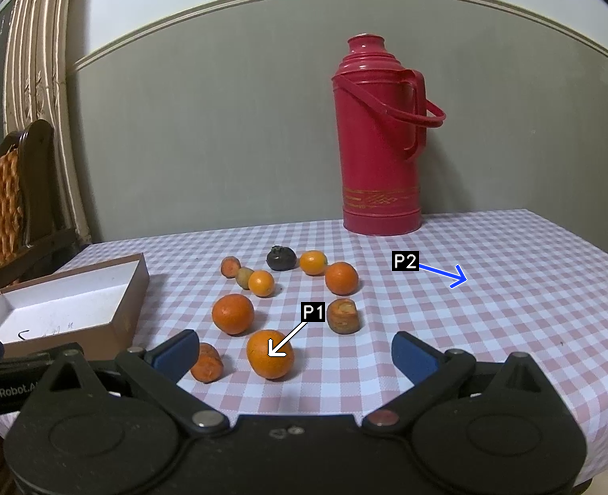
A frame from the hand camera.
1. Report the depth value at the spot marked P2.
Close to 13.0 inches.
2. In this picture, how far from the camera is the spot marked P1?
The camera is 8.2 inches from the spot marked P1.
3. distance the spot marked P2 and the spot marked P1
Somewhere around 10.2 inches.
